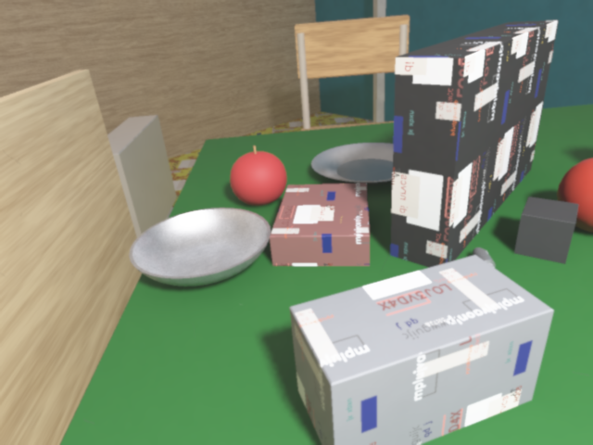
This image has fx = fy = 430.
* **the plate near x=357, y=163 camera depth:** 66 centimetres
* **camera range to the box near x=321, y=226:** 42 centimetres
* **pixel x=461, y=350 depth estimate:** 22 centimetres
